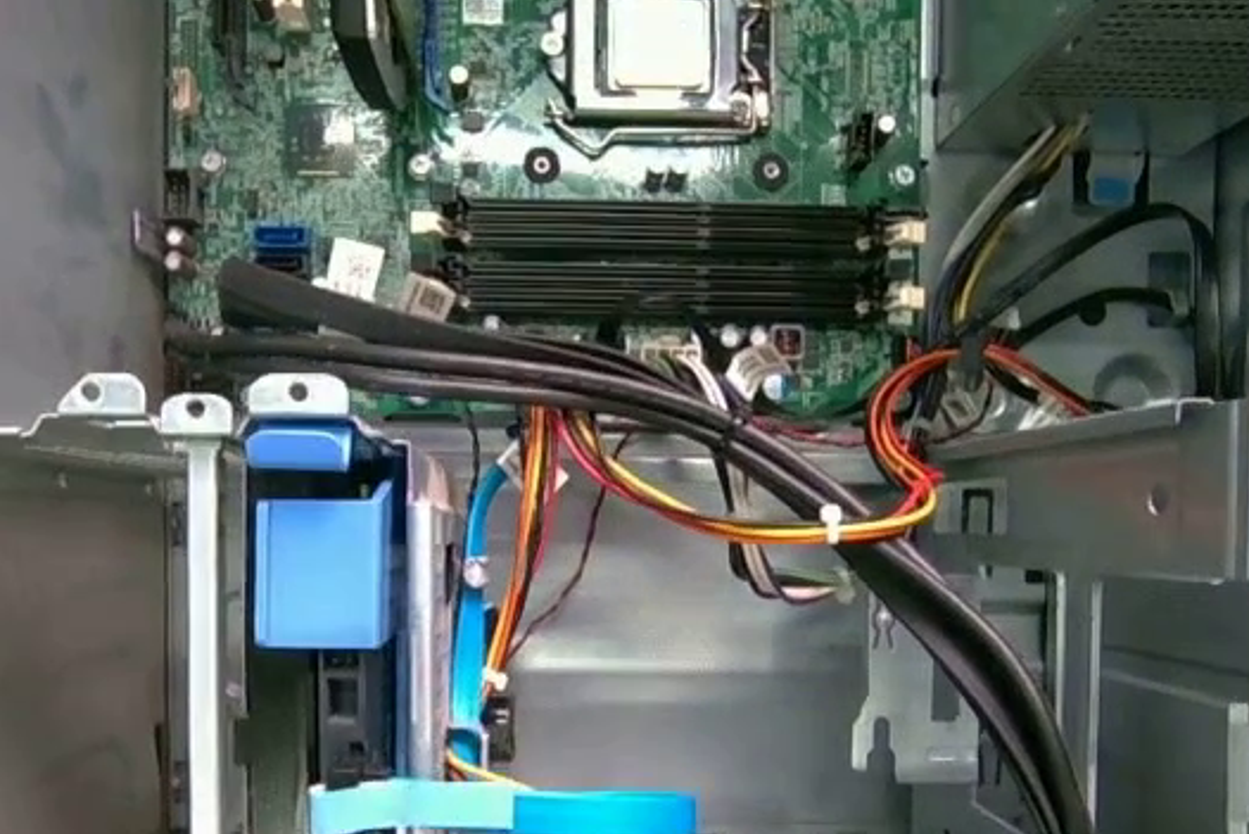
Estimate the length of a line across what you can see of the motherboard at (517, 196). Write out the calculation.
Physical span: about 24.2 cm
Endpoints: (167, 196), (920, 196)
Apparent span = 920 - 167 = 753 px
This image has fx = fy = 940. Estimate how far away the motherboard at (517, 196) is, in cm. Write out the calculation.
Distance from the camera = focal length * physical span / apparent span = 940 * 24.2 / 753 = 30.2 cm
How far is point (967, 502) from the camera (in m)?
0.274
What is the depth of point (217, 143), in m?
0.299
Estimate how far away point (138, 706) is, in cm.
28.6
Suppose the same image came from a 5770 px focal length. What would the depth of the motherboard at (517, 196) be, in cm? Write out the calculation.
Distance from the camera = focal length * physical span / apparent span = 5770 * 24.2 / 753 = 185.4 cm
